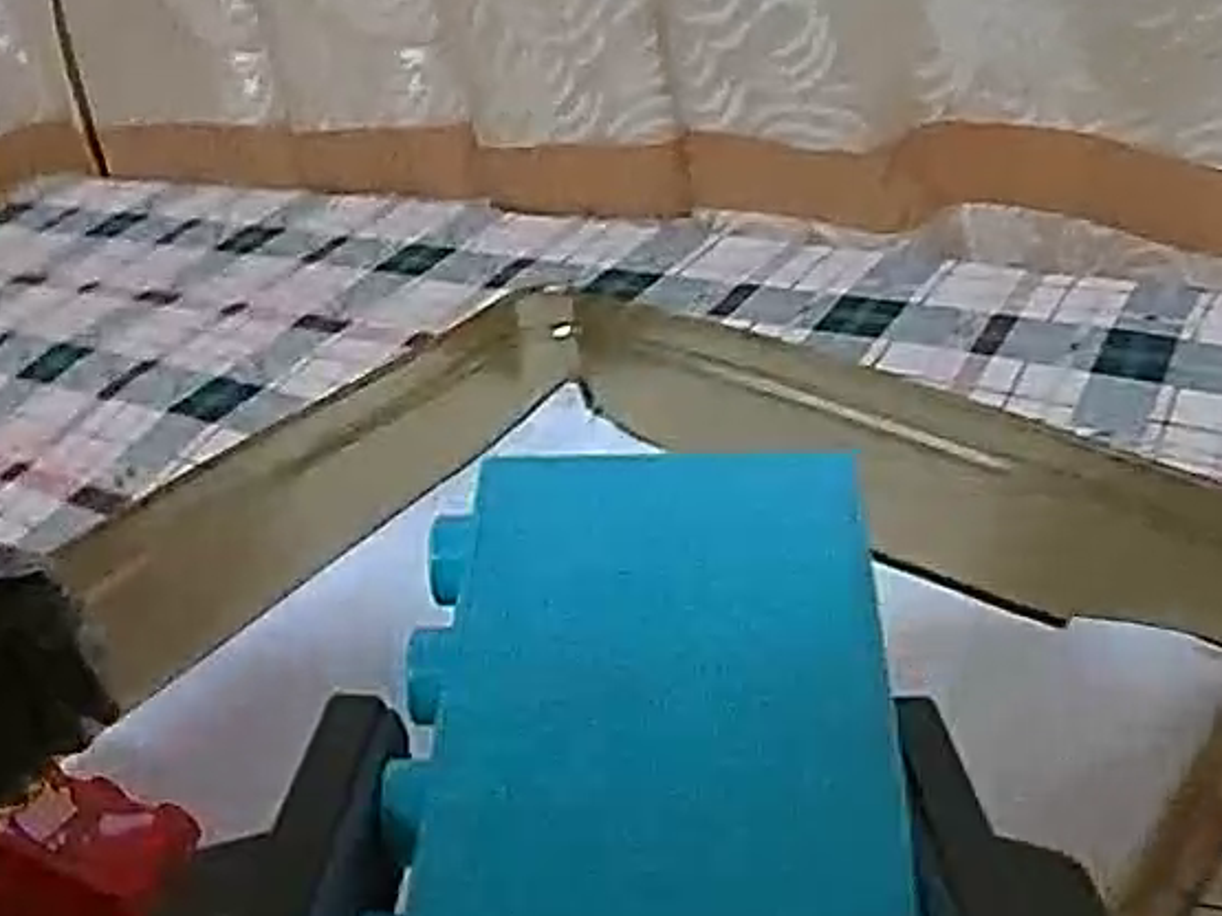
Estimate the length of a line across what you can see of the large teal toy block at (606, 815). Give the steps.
Real size ≈ 3.9 cm
Endpoints: (386, 819), (905, 811)
Size in pixels = √((905 - 386)² + (819 - 811)²) = 519 px
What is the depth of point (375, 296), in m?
0.466
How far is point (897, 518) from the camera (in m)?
0.289
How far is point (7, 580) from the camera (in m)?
0.152
